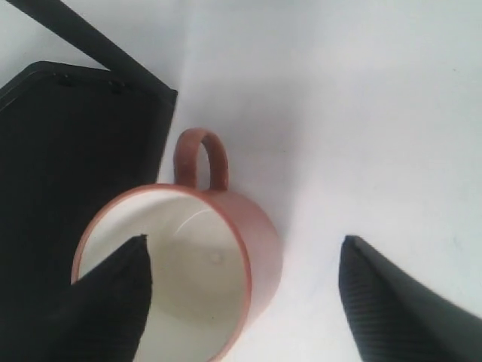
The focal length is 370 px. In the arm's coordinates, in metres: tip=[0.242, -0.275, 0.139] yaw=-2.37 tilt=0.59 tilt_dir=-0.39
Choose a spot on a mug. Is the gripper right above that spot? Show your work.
Mug: at (260, 241)
Where the gripper would land: (291, 246)
Gap right in the picture ≈ -0.008 m
Gap up in the picture ≈ 0.005 m
Picture right, in the arm's axes = (cos(yaw), sin(yaw)) = (cos(-2.37), sin(-2.37)) = (-0.717, -0.697)
Picture up, in the arm's axes = (-sin(yaw), cos(yaw)) = (0.697, -0.717)
Move = gap right × picture right + gap up × picture up = -0.008 × (-0.717, -0.697) + 0.005 × (0.697, -0.717) = (0.009, 0.002) m
New position = tip + move = (0.242, -0.275) + (0.009, 0.002) = (0.251, -0.273) m
Length of the move = √(0.009² + 0.002²) = 0.009 m
Lined up (within 0.02 m)? 0.009 < 0.02, so yes
